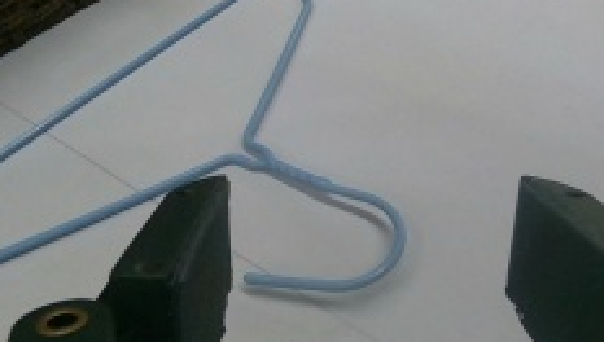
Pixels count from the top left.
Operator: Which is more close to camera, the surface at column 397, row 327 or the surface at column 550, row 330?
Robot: The surface at column 550, row 330.
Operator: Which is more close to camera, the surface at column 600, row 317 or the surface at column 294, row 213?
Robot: The surface at column 600, row 317.
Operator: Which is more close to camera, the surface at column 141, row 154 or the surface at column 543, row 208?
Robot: The surface at column 543, row 208.
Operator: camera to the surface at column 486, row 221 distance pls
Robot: About 22.7 centimeters.
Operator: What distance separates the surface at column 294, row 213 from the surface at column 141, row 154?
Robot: About 8.7 centimeters.
